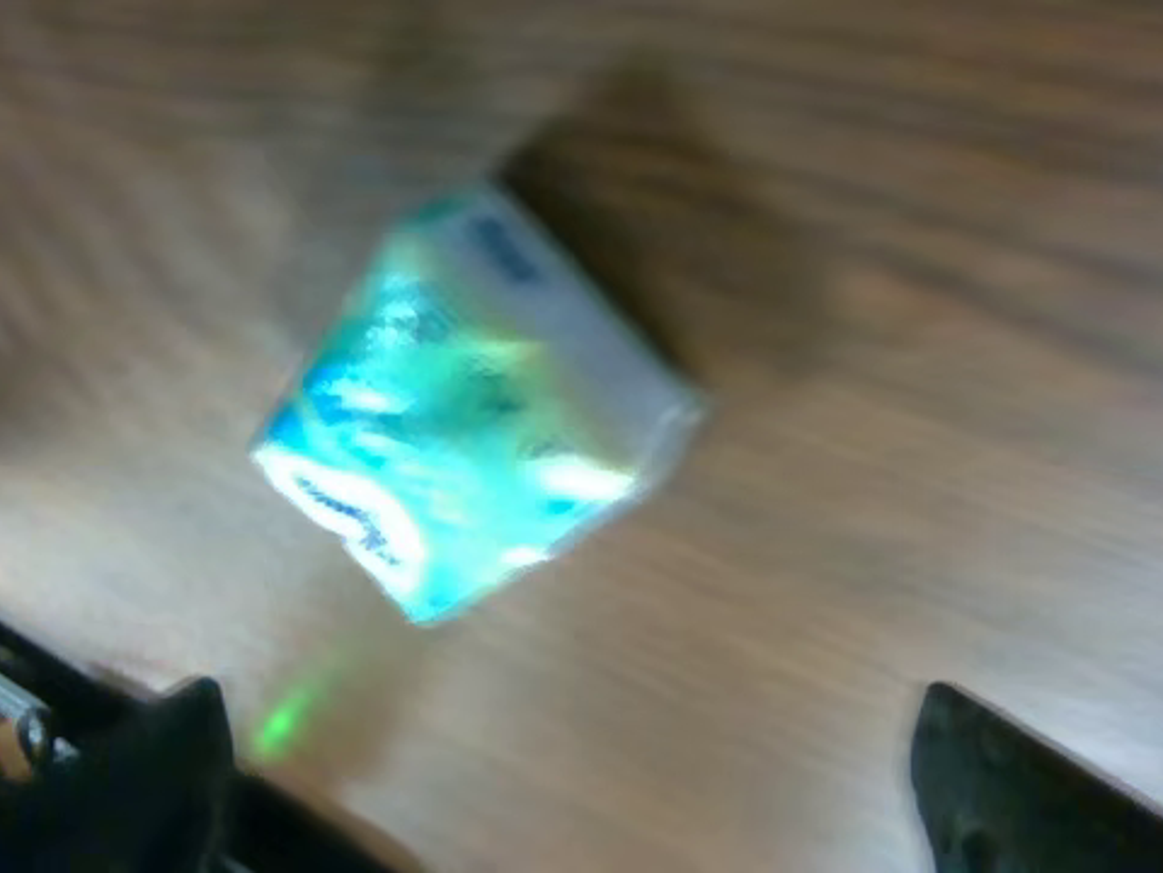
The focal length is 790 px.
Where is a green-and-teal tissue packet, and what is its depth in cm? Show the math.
Position in the image: (485, 415)
Endpoints: (350, 298), (583, 531)
Size in pixels = sqrt((583 - 350)^2 + (531 - 298)^2) = 330 px
Physical size ≈ 4.9 cm
Distance from the camera = focal length * physical size / size in pixels = 790 * 4.9 / 330 = 11.7 cm
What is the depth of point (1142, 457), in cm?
10.4
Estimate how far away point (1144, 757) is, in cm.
12.9
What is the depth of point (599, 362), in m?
0.115
